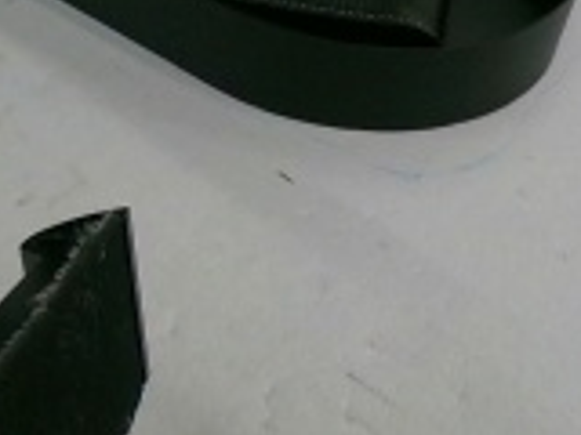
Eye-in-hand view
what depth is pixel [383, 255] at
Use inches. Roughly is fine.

approximately 8 in

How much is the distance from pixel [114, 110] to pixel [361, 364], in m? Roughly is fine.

approximately 0.11 m

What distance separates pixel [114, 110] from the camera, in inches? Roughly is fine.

approximately 9 in

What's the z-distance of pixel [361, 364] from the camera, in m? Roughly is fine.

approximately 0.18 m

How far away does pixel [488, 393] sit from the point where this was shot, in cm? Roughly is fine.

approximately 18 cm

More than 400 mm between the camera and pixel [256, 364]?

no

